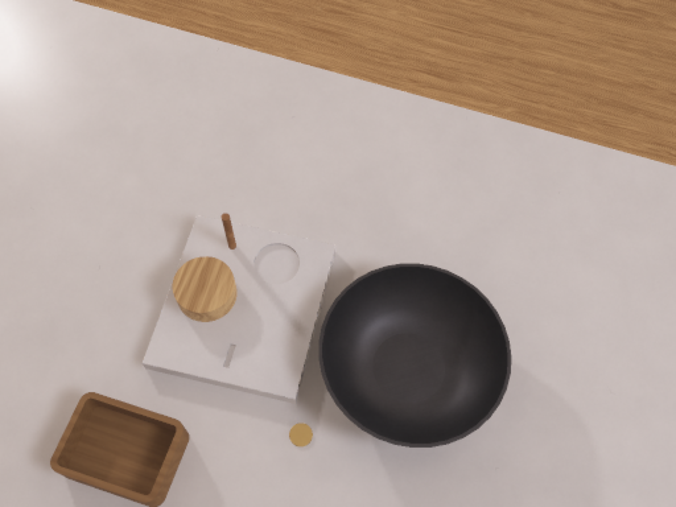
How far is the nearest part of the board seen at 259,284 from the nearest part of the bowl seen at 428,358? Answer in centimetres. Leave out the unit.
2

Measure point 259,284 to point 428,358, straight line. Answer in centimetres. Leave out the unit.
16

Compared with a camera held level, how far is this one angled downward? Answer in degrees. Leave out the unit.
63

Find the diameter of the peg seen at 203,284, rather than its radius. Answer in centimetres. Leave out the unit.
5

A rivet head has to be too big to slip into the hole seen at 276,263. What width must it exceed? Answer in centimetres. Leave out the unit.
4

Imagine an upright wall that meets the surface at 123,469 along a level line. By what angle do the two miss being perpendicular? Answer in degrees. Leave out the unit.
0

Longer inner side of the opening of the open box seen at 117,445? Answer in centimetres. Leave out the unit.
8

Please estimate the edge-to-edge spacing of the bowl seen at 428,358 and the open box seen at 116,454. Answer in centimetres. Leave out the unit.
11

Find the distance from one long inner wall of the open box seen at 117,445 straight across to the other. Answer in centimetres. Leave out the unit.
5

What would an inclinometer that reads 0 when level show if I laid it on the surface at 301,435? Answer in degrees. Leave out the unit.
0

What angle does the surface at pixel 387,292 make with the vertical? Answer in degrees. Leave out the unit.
36

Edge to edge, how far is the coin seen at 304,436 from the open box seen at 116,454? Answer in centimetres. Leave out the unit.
8

